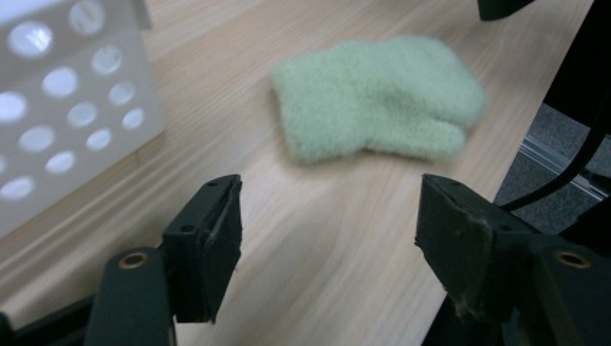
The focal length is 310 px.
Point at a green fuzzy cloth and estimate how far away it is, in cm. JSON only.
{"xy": [386, 97], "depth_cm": 15.6}
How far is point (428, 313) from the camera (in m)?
0.13
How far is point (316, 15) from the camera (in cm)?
21.7
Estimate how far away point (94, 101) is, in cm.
10.6
